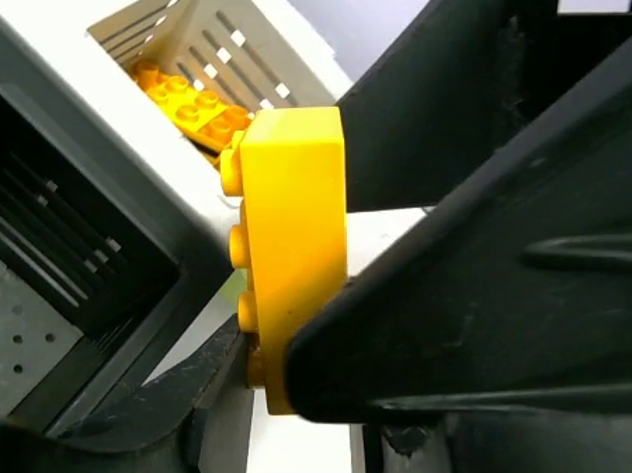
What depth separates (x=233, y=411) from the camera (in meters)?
0.110

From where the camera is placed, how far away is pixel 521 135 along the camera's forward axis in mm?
64

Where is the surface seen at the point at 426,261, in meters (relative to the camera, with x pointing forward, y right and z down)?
(0.063, 0.013, 0.003)

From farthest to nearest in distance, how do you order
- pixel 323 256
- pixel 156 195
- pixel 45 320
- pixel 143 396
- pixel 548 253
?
pixel 45 320
pixel 156 195
pixel 323 256
pixel 143 396
pixel 548 253

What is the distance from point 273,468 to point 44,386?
0.469 feet

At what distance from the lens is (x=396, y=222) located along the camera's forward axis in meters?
0.422

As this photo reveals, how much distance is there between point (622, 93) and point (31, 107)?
148 millimetres

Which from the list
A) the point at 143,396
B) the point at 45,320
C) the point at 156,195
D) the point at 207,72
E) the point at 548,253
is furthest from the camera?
the point at 207,72

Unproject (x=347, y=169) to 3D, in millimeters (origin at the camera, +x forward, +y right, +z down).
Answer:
(147, 8, -18)

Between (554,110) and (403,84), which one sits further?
(403,84)

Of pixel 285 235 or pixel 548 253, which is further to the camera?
pixel 285 235

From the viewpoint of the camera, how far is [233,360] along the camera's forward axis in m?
0.111

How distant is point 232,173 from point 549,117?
6.3cm

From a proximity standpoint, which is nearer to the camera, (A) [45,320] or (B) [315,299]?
(B) [315,299]

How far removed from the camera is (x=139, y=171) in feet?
0.549

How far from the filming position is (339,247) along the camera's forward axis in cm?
10.9

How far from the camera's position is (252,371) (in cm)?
12.6

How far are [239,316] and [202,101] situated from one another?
0.519 feet

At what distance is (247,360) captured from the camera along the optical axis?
12.8 cm

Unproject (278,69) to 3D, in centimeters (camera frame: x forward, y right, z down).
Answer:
(23.9, -1.6, -7.1)

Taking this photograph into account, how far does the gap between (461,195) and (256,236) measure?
5.2cm

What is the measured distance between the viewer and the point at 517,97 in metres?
0.146
